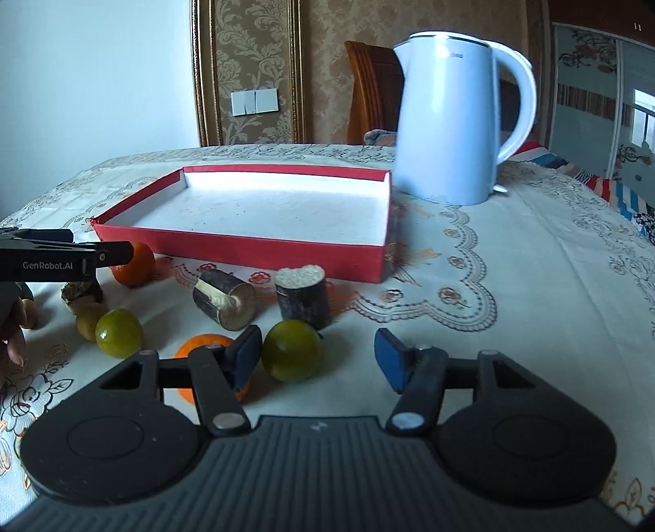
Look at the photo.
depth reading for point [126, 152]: 92.1 centimeters
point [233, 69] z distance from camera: 88.9 centimeters
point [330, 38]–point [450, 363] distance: 134.6 centimeters
